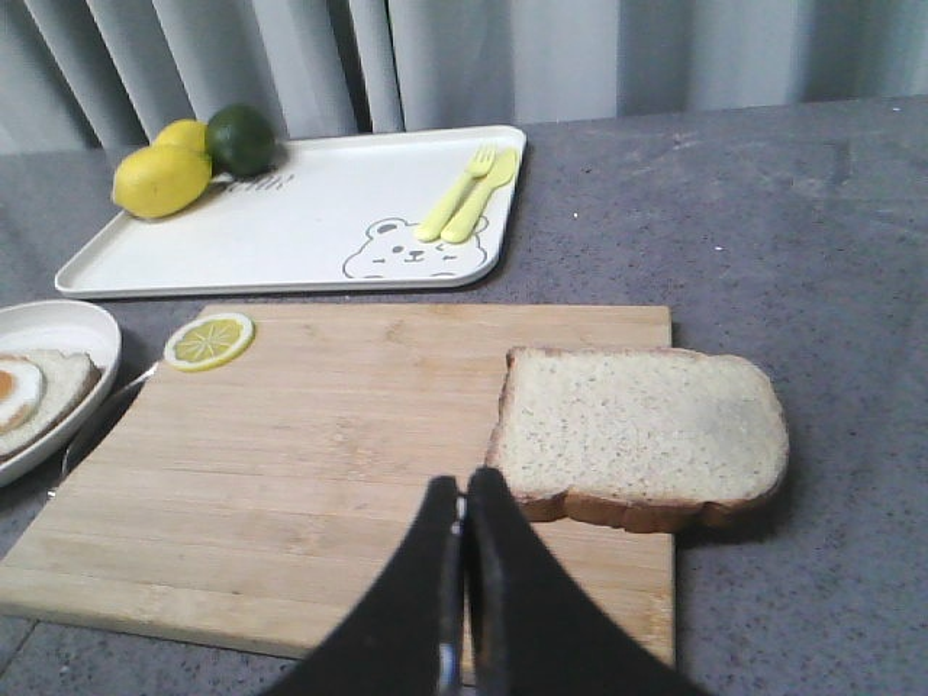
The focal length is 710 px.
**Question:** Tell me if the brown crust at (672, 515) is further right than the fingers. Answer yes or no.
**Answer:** yes

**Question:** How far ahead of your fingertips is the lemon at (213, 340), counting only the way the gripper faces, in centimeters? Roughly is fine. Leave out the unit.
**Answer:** 35

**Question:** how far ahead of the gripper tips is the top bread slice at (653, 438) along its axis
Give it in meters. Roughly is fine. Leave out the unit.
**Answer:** 0.20

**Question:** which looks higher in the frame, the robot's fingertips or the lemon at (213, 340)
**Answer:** the lemon at (213, 340)

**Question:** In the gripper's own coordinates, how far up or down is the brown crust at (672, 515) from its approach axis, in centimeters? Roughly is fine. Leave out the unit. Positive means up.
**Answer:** -11

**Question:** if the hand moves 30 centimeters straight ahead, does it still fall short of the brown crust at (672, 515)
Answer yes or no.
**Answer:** no

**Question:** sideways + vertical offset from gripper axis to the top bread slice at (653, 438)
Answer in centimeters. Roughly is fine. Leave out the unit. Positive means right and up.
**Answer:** [9, -10]

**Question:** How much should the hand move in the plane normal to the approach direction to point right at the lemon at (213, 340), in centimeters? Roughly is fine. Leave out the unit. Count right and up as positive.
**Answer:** [-17, -10]

